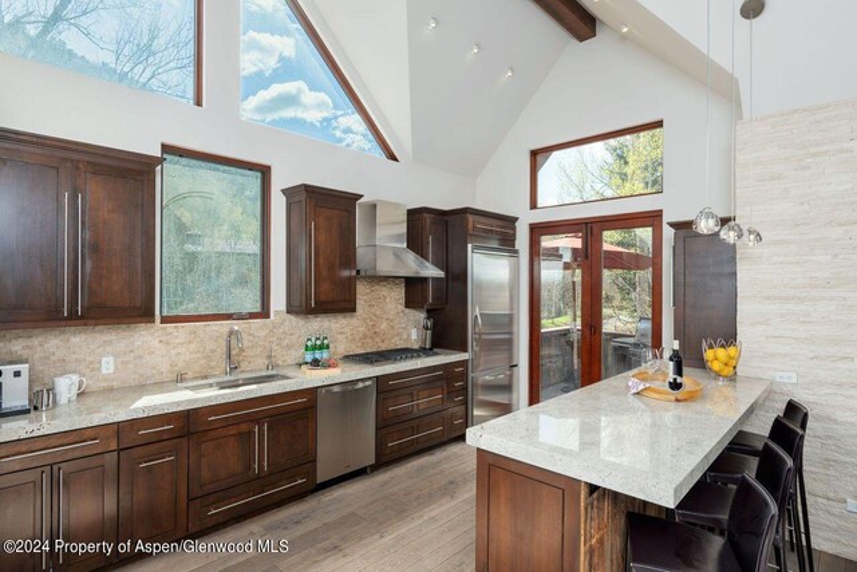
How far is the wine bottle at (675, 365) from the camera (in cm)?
262.9
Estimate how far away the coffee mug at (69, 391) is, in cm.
264.3
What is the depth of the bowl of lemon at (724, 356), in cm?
303.9
